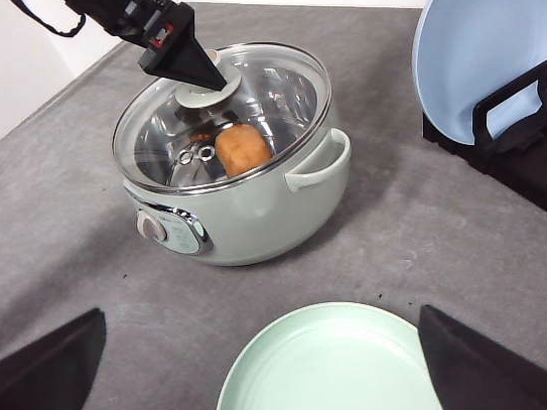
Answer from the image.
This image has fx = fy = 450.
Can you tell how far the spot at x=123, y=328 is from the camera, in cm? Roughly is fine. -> 49 cm
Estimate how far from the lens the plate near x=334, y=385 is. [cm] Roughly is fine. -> 39 cm
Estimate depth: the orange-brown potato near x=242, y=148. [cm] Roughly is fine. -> 49 cm
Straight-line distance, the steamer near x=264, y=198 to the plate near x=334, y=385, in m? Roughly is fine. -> 0.17 m
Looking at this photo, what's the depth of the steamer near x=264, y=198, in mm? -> 419 mm
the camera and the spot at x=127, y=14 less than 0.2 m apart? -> no
